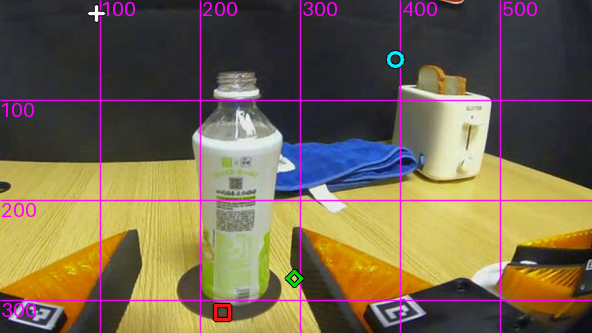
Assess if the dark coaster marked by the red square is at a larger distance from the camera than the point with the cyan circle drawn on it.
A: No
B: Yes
A
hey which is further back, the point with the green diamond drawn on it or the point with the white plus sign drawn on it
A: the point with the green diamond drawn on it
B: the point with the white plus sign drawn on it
B
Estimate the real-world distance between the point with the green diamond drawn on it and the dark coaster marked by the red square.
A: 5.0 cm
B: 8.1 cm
B
